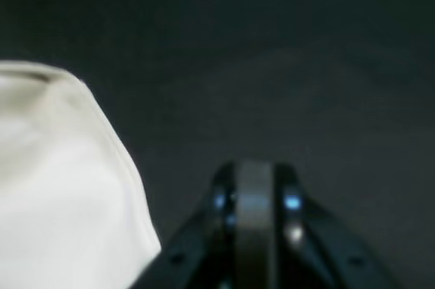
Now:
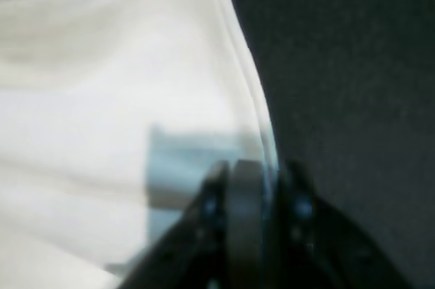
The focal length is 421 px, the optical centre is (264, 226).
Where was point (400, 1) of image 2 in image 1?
[228, 95]
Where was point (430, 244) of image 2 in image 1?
hidden
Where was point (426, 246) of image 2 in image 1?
hidden
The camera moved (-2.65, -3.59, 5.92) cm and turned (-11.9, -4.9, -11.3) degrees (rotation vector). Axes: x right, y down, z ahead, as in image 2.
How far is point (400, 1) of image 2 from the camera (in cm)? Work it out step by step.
In image 1: (228, 95)
Lens distortion: small
Corrected for the turn = (228, 95) rotated by (11.9, 4.9, 11.3) degrees = (300, -10)
Parallax in x = 300 − 400 = -100 px
Pixels from centre = 300 − 264 = 36 px
Depth = (focal length × move right − pixels from centre × move ahead) / parallax = (421 × (-2.65) − 36 × 5.92) / (-100) = (-1115.65 − 213.12) / (-100) = -1328.77 / (-100) = 13.3 cm
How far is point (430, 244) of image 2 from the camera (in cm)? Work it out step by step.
In image 1: hidden, so can't triangulate
Depth ≈ 15.7 cm
